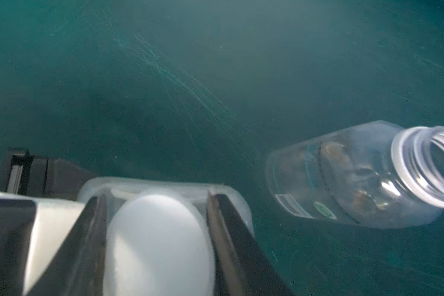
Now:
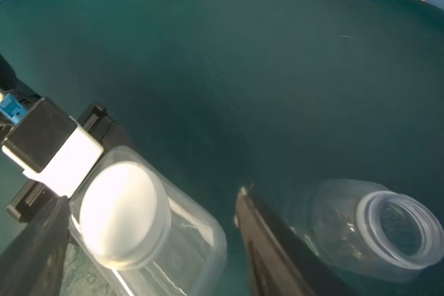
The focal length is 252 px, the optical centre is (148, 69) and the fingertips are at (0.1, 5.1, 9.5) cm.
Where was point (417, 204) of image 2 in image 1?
out of view
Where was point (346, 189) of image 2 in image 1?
[358, 137]
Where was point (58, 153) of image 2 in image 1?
out of view
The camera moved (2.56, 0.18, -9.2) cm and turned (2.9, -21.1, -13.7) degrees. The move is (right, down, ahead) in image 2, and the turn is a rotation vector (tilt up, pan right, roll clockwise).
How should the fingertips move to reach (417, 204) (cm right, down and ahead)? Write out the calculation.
Same point in image 1: out of view, so can't triangulate
Depth by eye ~ 16.4 cm
Right of the camera ~ 17.5 cm
Down from the camera ~ 8.3 cm
From the fingertips = (right, down, depth) - fingertips = (17.5, 8.3, 16.4) - (0.1, 5.1, 9.5) = (17.4, 3.2, 6.9) cm
Is that point where the fingertips would close? no
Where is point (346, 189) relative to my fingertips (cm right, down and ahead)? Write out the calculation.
Same point in image 1: (358, 137)
Lens distortion: small
Corrected for the turn = (358, 137) rotated by (-2.9, 21.1, 13.7) degrees = (565, 285)
Disparity in x = 565 - 346 = 219 px
Pixels from centre = 565 - 148 = 417 px
Depth = (focal length * move right - pixels from centre * move ahead) / disparity = (252 * 2.56 - 417 * (-9.2)) / 219 = (645.12 - (-3836.4)) / 219 = 4481.52 / 219 = 20.5 cm
Right of the camera ~ 16.1 cm
Down from the camera ~ 9.2 cm
From the fingertips = (right, down, depth) - fingertips = (16.1, 9.2, 20.5) - (0.1, 5.1, 9.5) = (16.0, 4.1, 11.0) cm
Is that point where the fingertips would close? no
